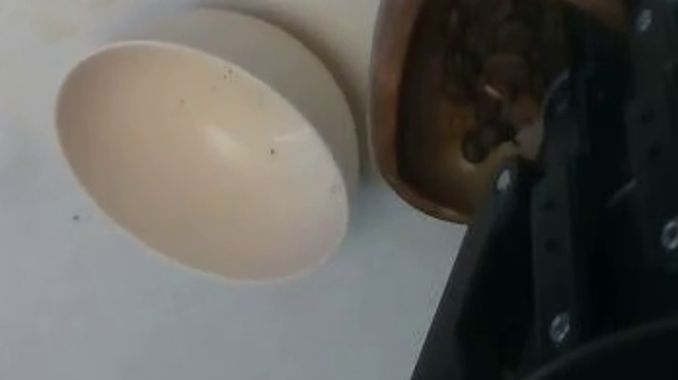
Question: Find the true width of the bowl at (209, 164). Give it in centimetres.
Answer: Around 11.5 centimetres.

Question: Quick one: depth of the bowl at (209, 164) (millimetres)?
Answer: Around 501 millimetres.

